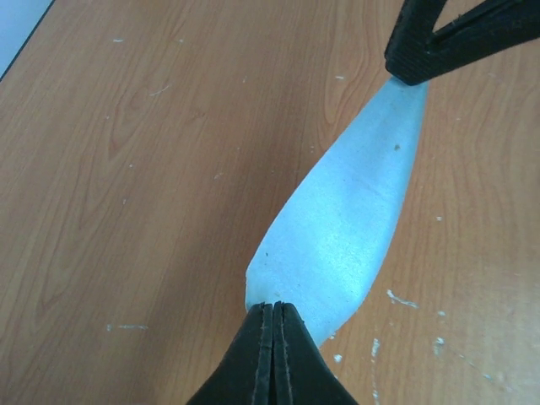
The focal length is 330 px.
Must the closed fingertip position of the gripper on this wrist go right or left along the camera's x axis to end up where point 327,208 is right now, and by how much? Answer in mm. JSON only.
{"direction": "right", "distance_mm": 24}

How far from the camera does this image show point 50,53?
0.39m

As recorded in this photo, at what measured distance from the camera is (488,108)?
258mm

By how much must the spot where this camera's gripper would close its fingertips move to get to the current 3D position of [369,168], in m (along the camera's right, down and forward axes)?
(0.042, -0.050, 0.044)

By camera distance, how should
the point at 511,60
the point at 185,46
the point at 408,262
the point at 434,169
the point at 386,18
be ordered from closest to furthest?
1. the point at 408,262
2. the point at 434,169
3. the point at 511,60
4. the point at 386,18
5. the point at 185,46

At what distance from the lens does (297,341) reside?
0.07 m

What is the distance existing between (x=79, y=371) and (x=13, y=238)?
140 millimetres

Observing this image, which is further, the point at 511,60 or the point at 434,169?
the point at 511,60

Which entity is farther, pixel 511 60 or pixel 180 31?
pixel 180 31

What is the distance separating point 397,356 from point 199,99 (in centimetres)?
26.8

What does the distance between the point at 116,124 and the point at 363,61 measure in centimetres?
24.1

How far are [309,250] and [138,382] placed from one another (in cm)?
17.5

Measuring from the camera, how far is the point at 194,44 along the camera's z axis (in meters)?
0.35

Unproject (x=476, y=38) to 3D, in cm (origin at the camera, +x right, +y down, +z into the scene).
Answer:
(6.8, -5.4, 10.6)

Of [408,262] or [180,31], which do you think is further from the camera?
[180,31]

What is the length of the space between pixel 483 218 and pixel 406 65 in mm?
157

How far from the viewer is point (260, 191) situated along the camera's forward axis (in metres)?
0.27

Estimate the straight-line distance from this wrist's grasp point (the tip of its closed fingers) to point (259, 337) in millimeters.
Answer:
24

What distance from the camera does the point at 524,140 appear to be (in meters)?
0.24

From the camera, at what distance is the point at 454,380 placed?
0.19 metres

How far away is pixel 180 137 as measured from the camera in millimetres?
302

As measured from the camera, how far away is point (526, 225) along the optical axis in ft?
0.72

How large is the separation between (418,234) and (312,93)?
0.497ft

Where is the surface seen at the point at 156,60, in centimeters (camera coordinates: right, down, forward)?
(-11.8, -15.2, 34.8)

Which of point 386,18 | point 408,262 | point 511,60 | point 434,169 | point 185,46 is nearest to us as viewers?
point 408,262

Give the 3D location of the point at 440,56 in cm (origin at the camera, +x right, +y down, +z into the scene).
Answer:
(6.1, -5.1, 11.4)

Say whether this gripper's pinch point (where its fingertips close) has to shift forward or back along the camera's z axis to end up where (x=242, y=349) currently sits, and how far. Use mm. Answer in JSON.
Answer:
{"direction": "back", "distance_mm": 29}
